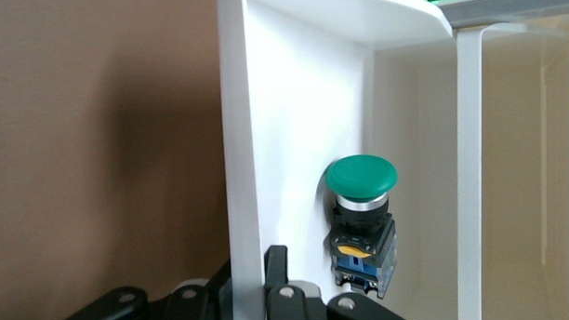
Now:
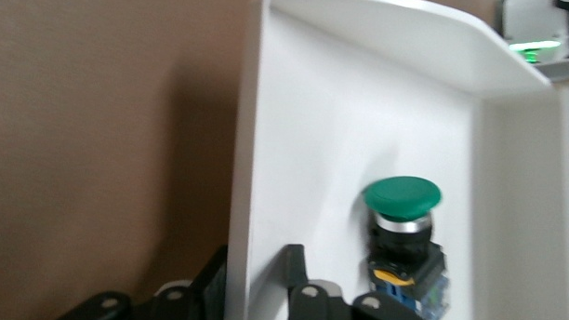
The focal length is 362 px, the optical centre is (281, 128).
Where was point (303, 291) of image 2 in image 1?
on the gripper
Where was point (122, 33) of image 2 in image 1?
out of view
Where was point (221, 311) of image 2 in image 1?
on the gripper
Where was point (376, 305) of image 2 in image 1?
on the gripper
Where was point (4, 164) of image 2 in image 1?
out of view
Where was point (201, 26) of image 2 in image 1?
out of view
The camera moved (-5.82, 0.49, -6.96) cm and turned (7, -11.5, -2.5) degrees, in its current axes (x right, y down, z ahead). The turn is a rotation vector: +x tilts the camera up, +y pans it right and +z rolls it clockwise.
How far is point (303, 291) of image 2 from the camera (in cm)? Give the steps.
Same point in image 1: it moves with the camera, so can't triangulate
Depth ≈ 11.7 cm
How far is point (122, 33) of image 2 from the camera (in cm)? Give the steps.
Same point in image 1: out of view, so can't triangulate
Depth ≈ 17.7 cm
